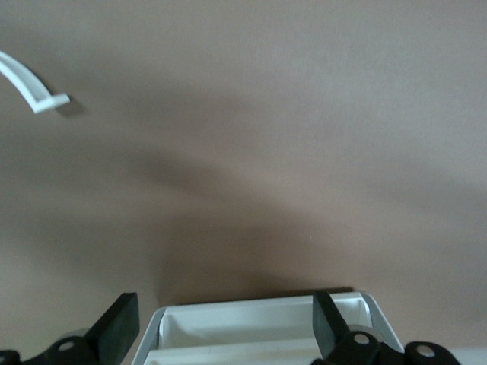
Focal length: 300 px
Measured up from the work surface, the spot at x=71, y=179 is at 0.0 inches.
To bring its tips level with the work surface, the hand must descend 7.0 inches.
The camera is 12.2 inches above the work surface.
